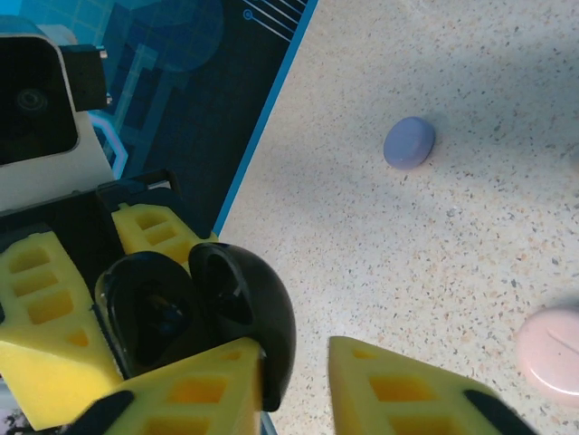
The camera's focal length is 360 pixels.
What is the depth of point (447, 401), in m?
0.059
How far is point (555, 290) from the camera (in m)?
0.204
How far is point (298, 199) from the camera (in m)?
0.484
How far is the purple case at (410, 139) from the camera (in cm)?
30.1
